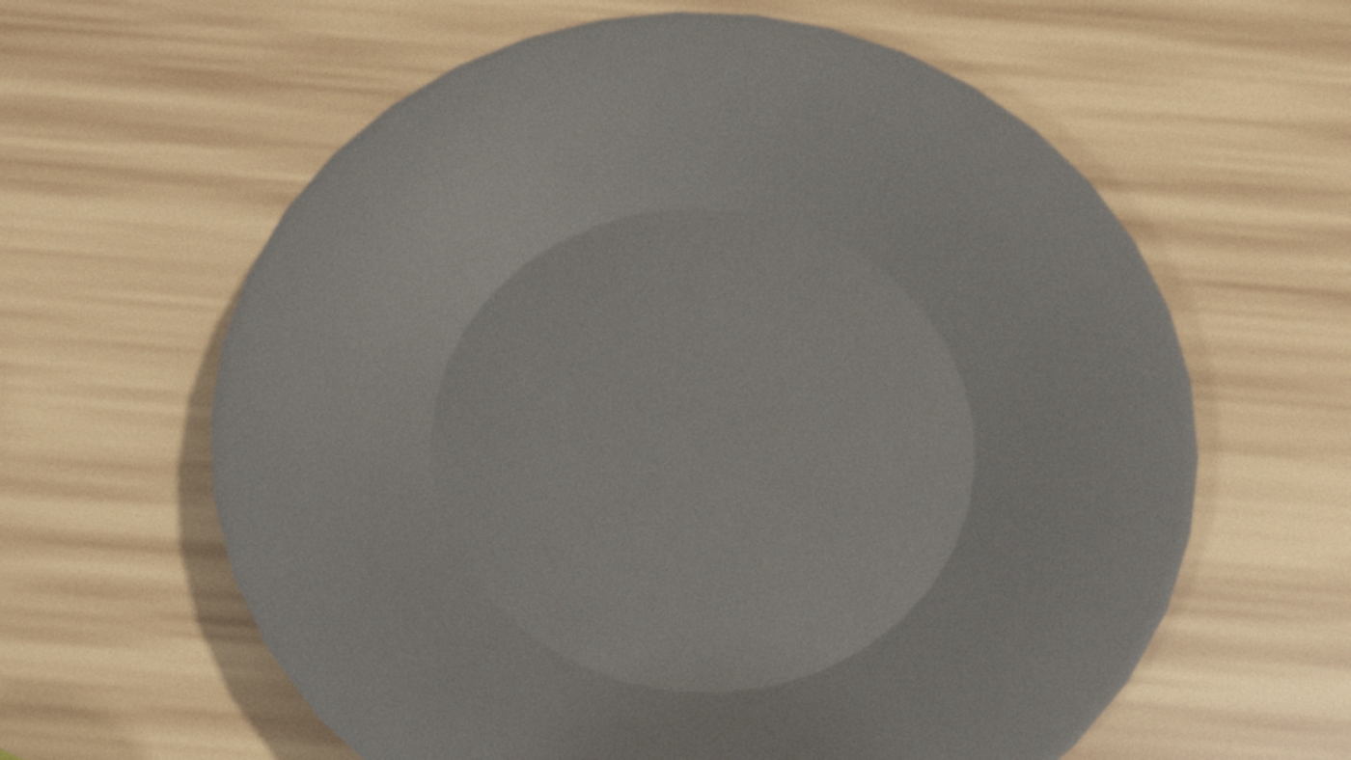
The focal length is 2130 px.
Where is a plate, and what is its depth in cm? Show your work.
Position in the image: (703, 414)
Endpoints: (216, 385), (1191, 385)
Span in pixels = 1191 - 216 = 975 px
Physical span ~ 20.5 cm
Depth = focal length * physical span / span in pixels = 2130 * 20.5 / 975 = 44.8 cm
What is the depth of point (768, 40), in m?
0.49
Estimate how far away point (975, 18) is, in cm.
52.1
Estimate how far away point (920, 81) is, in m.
0.49
